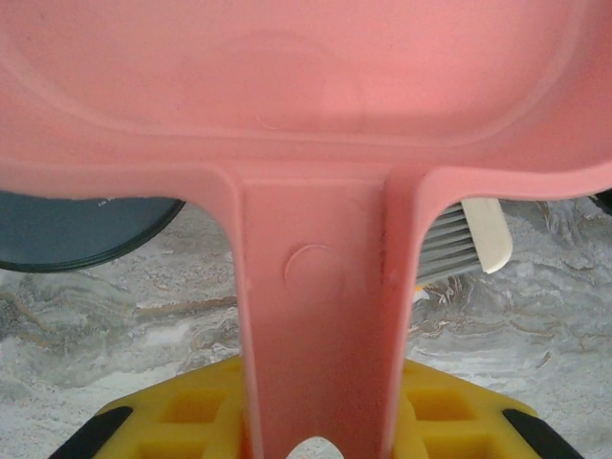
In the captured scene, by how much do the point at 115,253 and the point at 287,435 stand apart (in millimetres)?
285

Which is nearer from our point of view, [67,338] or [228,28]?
[228,28]

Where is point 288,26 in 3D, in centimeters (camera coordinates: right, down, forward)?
(-0.5, -4.2, 7.7)

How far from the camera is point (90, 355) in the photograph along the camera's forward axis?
28.6cm

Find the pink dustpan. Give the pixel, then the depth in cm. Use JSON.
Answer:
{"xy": [306, 115], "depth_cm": 8.0}

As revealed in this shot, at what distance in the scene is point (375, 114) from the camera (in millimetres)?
81

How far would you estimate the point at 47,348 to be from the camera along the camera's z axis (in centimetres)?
28.1

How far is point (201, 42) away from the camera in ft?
0.25

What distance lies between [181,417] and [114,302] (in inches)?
10.69

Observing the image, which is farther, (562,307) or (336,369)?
(562,307)

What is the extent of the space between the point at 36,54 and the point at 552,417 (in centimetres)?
45.8

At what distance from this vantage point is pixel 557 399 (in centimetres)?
36.4

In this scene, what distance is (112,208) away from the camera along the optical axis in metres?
0.30

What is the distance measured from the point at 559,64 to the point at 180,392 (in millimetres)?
100

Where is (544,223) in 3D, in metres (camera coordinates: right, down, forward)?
(0.267, -0.008, 0.425)

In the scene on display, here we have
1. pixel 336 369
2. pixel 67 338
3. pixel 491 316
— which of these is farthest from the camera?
pixel 491 316

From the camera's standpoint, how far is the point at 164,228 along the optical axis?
0.33m

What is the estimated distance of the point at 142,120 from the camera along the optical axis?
80 mm
